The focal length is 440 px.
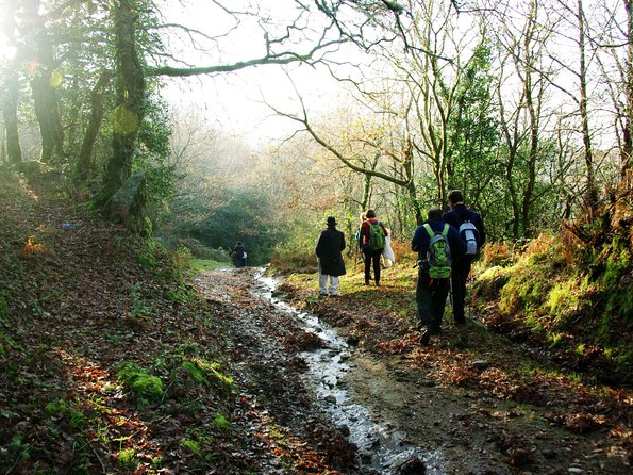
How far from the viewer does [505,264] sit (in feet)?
34.3

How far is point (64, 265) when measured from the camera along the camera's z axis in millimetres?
8371

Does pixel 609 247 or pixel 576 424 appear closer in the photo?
pixel 576 424

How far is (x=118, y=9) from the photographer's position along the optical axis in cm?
1141

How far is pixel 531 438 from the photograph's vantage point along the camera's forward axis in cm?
445

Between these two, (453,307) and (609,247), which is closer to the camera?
(609,247)

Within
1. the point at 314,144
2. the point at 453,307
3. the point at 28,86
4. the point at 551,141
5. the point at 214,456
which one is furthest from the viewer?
the point at 314,144

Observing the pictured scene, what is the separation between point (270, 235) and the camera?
1566 inches

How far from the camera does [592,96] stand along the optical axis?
987 cm

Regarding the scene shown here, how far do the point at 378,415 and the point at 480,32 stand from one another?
1260 centimetres

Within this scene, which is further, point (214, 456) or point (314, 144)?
point (314, 144)

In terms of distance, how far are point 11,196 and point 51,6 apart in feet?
28.4

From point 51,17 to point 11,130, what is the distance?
4.53m

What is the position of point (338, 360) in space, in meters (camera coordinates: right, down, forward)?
(0.38, 2.11, 7.53)

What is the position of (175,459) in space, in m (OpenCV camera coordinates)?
(-1.25, 1.96, 3.88)

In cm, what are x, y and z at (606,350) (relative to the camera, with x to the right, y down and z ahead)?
(381, 149, 579)

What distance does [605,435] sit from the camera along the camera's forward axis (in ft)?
14.2

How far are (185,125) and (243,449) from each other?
3489 cm

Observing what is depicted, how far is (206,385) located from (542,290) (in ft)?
19.7

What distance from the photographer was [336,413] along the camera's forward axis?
18.1 feet

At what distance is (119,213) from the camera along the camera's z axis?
11470mm

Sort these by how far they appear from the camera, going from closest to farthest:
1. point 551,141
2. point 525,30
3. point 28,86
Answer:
point 525,30, point 551,141, point 28,86

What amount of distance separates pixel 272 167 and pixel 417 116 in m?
24.4
